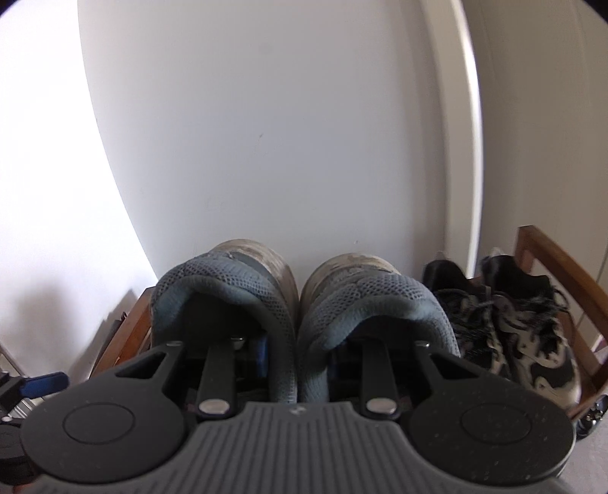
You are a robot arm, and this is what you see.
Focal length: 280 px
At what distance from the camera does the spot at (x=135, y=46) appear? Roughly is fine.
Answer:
Approx. 312 mm
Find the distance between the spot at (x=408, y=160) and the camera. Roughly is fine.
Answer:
Approx. 423 mm
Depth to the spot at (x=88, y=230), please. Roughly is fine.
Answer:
Approx. 355 mm
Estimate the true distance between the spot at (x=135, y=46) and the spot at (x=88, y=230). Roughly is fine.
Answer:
Approx. 325 mm
